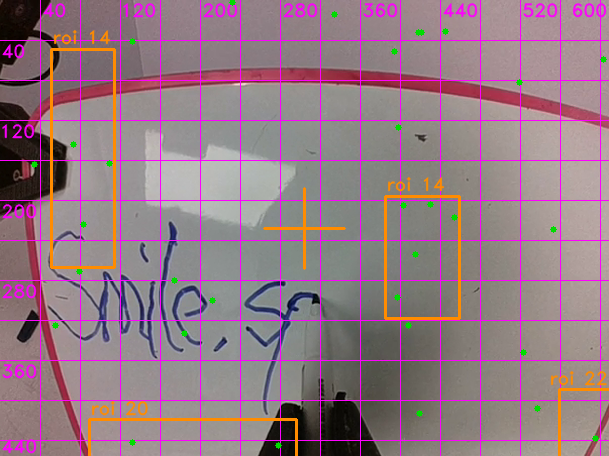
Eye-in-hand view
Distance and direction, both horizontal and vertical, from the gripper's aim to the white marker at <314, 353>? Lining up the fingers on the white marker at <314, 353> means moving them 0.1 in to the left and 0.1 in up.
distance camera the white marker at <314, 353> In this image, the depth of the white marker at <314, 353> is roughly 4.5 in.
